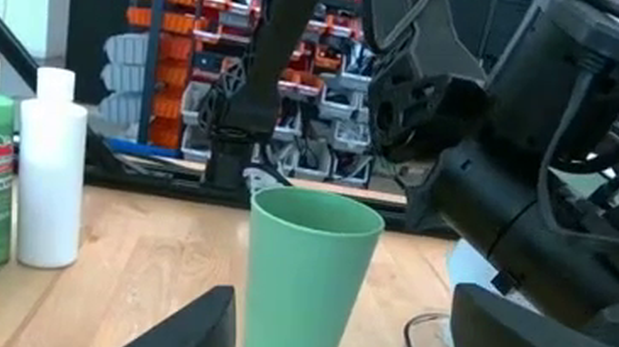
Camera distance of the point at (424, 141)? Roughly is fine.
About 31 cm.
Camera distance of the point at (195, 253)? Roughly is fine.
About 55 cm.
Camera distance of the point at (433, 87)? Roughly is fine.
About 30 cm.
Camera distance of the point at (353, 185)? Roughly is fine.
About 225 cm.
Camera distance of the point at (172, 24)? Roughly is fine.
About 237 cm.
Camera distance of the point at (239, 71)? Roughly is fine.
About 63 cm.
